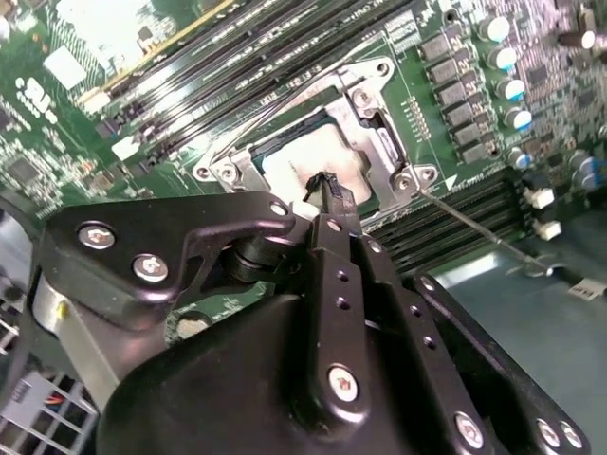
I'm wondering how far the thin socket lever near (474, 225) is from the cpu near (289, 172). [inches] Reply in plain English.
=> In the real scene, the cpu near (289, 172) and the thin socket lever near (474, 225) are separated by 4.1 in, point to point.
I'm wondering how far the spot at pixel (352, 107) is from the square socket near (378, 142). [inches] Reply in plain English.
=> In the real scene, the square socket near (378, 142) and the spot at pixel (352, 107) are separated by 0.8 in, point to point.
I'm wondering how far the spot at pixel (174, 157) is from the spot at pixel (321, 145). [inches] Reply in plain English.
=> In the real scene, the spot at pixel (321, 145) and the spot at pixel (174, 157) are separated by 2.8 in, point to point.
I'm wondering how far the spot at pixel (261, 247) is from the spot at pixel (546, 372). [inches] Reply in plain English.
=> In the real scene, the spot at pixel (546, 372) and the spot at pixel (261, 247) are separated by 5.2 in, point to point.
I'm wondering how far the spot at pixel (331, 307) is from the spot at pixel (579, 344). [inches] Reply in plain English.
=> In the real scene, the spot at pixel (579, 344) and the spot at pixel (331, 307) are separated by 5.4 in, point to point.
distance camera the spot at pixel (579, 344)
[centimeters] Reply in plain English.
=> Seen from the camera, the spot at pixel (579, 344) lies at a depth of 15.6 cm.
